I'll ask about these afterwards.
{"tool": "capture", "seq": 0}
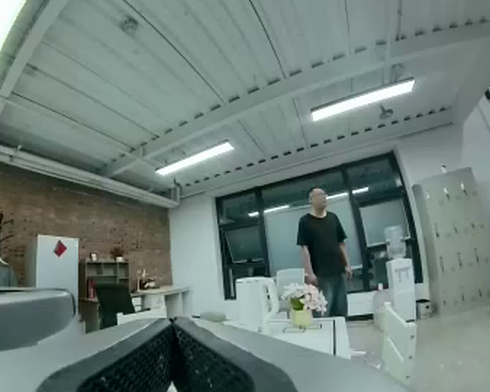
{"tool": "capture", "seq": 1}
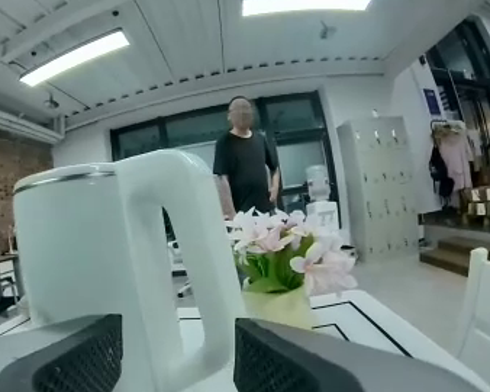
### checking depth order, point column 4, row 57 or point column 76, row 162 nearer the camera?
point column 4, row 57

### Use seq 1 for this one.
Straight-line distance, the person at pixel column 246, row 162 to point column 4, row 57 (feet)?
8.0

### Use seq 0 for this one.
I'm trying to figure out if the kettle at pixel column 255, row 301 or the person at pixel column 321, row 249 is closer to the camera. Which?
kettle

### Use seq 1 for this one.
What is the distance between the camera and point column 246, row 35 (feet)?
7.9

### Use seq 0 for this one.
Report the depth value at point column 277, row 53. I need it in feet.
6.5

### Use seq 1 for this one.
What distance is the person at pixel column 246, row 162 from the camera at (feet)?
5.5

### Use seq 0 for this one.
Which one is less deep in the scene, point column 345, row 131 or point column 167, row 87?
point column 167, row 87

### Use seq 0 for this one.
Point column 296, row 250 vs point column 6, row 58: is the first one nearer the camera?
No

